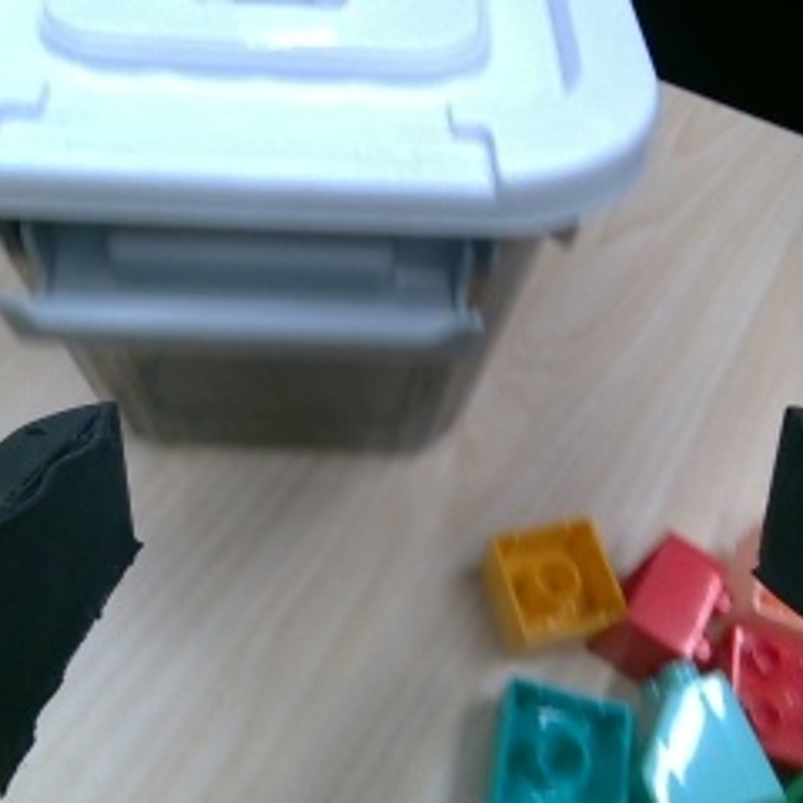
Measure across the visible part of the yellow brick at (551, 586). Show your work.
Physical size ~ 3.4 cm
Opposite edges: (532, 527), (570, 641)
Size in pixels = sqrt((570 - 532)**2 + (641 - 527)**2) = 120 px
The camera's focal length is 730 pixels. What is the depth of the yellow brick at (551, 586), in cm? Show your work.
Distance from the camera = focal length * physical size / size in pixels = 730 * 3.4 / 120 = 20.7 cm
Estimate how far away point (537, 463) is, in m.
0.257
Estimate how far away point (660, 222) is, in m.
0.339
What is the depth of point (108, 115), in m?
0.143
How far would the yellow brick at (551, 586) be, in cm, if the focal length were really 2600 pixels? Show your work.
Distance from the camera = focal length * physical size / size in pixels = 2600 * 3.4 / 120 = 73.7 cm
